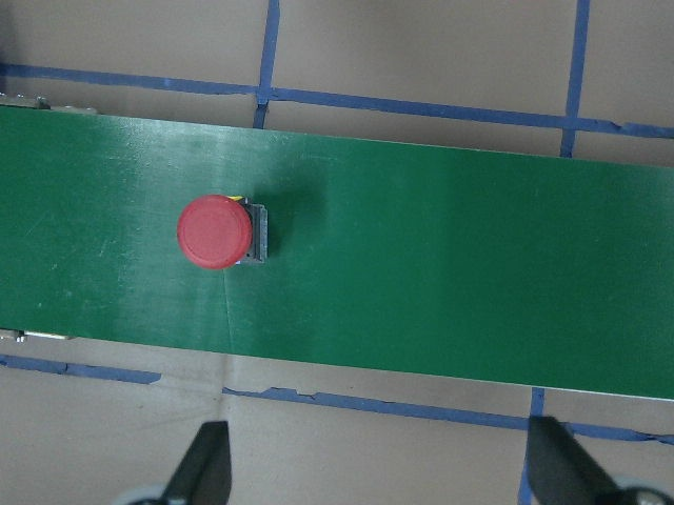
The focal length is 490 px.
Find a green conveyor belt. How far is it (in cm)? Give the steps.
Location: (518, 268)
Opposite edges: (326, 362), (347, 139)
Span in pixels = sqrt((347 - 326)^2 + (362 - 139)^2) = 224 px
Real span: about 14.7 cm
Distance from the camera = focal length * real span / span in pixels = 490 * 14.7 / 224 = 32.2 cm
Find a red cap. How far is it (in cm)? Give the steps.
Location: (214, 225)
Opposite edges: (177, 231), (252, 231)
Span in pixels = 252 - 177 = 75 px
Real span: about 4.0 cm
Distance from the camera = focal length * real span / span in pixels = 490 * 4.0 / 75 = 26.1 cm
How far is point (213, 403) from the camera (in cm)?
39.7
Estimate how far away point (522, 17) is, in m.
0.383
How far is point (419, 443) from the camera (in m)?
0.392
